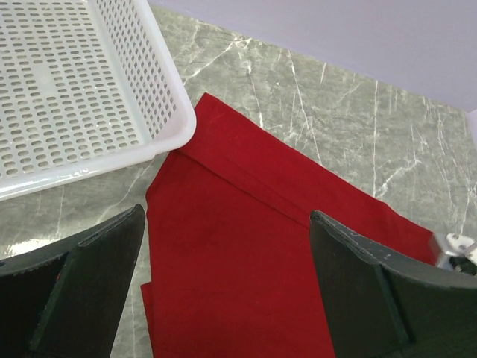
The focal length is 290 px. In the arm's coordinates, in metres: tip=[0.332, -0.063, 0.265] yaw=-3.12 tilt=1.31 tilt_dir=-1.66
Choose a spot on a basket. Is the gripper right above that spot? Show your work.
Basket: at (95, 102)
Spot straight below the gripper: (153, 267)
Error right in the image ≈ -0.107 m
Error up in the image ≈ 0.208 m
Image right, in the arm's axes = (cos(yaw), sin(yaw)) = (cos(-3.12), sin(-3.12)) = (-1.000, -0.022)
Image up, in the arm's axes = (-sin(yaw), cos(yaw)) = (0.022, -1.000)
Move = error right × image right + error up × image up = -0.107 × (-1.000, -0.022) + 0.208 × (0.022, -1.000) = (0.112, -0.206) m
Goal = tip + move = (0.332, -0.063) + (0.112, -0.206) = (0.444, -0.269) m
Distance to move = √(0.112² + (-0.206)²) = 0.234 m
Lined up (within 0.02 m)? 0.234 ≥ 0.02, so no
